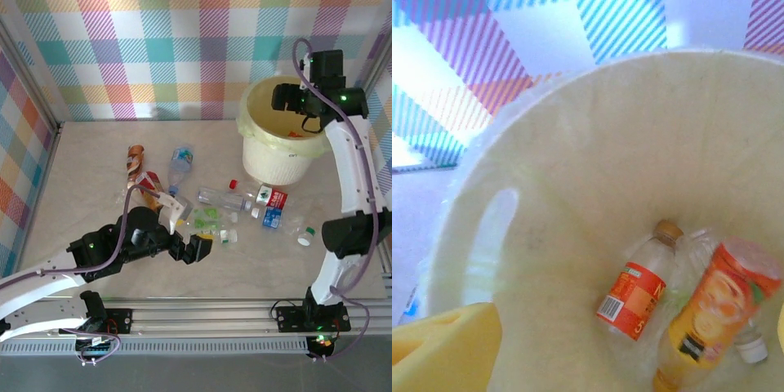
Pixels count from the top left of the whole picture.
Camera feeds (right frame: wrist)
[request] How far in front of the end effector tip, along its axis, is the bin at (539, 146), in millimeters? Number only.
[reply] 141
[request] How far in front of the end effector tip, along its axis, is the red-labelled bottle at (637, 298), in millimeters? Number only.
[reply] 210
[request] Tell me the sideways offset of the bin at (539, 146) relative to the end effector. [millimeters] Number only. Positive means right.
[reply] -66
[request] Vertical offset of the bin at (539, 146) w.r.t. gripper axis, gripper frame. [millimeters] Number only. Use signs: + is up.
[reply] 7
